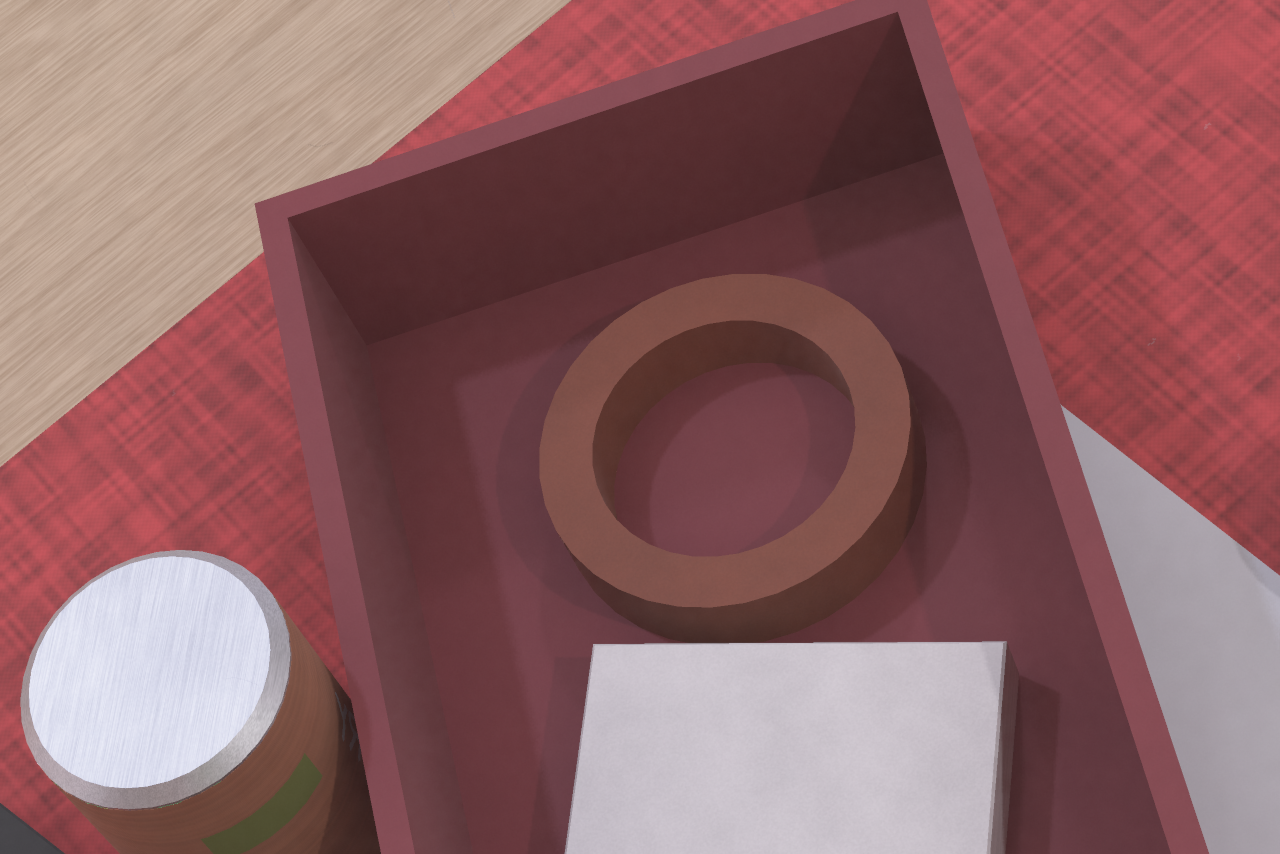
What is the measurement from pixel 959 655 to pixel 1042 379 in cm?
8.0

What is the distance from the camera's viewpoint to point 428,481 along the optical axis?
109.7cm

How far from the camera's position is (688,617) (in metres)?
1.03

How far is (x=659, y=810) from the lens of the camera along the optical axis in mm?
1001

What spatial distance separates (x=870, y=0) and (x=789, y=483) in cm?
13.8

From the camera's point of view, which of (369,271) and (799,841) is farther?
(369,271)

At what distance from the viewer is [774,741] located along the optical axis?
1.00 metres

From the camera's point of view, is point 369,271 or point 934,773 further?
point 369,271

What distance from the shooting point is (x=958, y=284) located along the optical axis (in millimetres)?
1084

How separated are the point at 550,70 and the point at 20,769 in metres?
0.27

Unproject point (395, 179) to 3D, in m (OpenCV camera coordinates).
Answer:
(-0.069, -0.070, 1.064)

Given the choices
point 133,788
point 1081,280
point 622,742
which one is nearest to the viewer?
point 133,788

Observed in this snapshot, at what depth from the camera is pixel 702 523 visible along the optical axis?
3.499 ft

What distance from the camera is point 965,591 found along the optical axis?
103.4 centimetres

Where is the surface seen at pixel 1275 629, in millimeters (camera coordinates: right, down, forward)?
(171, 55, 1008)

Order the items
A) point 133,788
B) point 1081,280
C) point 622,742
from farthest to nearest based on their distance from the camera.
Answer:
point 1081,280 → point 622,742 → point 133,788

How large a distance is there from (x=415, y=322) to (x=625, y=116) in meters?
0.10

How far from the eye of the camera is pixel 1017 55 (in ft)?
3.69

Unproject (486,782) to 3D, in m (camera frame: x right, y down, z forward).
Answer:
(-0.043, 0.099, 1.043)

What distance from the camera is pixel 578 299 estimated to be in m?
1.12

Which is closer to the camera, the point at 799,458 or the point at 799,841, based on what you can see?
the point at 799,841

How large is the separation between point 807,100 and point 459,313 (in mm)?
129

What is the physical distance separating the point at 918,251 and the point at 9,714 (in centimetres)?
29.9
